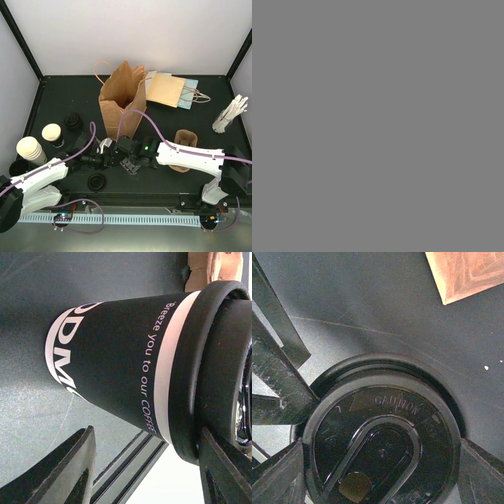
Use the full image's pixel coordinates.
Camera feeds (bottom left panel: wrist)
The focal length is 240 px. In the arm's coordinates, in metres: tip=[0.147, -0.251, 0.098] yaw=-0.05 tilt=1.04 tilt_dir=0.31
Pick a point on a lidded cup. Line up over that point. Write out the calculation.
Lidded cup: at (115, 372)
Going straight down, the gripper lands at: (20, 401)
Offset right in the image ≈ 0.009 m
Offset up in the image ≈ 0.024 m
Image right, in the arm's axes = (cos(yaw), sin(yaw)) = (cos(-0.05), sin(-0.05)) = (0.999, -0.050)
Image up, in the arm's axes = (-sin(yaw), cos(yaw)) = (0.050, 0.999)
Move = offset right × image right + offset up × image up = 0.009 × (0.999, -0.050) + 0.024 × (0.050, 0.999) = (0.010, 0.024) m
Goal = tip + move = (0.147, -0.251) + (0.010, 0.024) = (0.157, -0.227) m
Distance to move = √(0.010² + 0.024²) = 0.026 m
Lined up already (within 0.02 m)? 0.026 ≥ 0.02, so no
